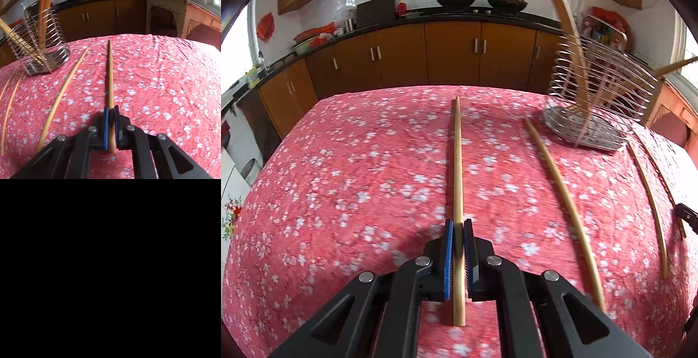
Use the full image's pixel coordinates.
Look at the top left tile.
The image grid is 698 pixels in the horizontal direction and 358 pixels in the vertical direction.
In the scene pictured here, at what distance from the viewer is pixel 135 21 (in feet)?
3.440

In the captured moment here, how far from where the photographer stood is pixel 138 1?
81.7cm

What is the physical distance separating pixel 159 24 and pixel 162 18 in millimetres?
280

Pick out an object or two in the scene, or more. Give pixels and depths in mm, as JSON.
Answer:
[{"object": "wooden chopstick", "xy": [111, 76], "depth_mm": 165}]

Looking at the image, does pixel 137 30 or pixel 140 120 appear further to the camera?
pixel 137 30

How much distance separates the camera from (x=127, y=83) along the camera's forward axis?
157 millimetres

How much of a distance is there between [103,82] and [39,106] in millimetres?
124

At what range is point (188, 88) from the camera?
138mm

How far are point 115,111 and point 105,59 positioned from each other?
128mm

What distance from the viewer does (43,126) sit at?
0.119 m

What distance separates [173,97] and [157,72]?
57mm

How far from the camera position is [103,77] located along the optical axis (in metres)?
0.169

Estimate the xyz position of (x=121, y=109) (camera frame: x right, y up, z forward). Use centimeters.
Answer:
(1.4, -2.6, 13.1)

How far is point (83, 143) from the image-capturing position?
6.3 cm

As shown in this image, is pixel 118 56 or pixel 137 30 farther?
pixel 137 30

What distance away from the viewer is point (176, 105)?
0.123m

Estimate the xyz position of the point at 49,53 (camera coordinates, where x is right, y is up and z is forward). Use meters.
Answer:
(-0.169, 0.098, 0.228)
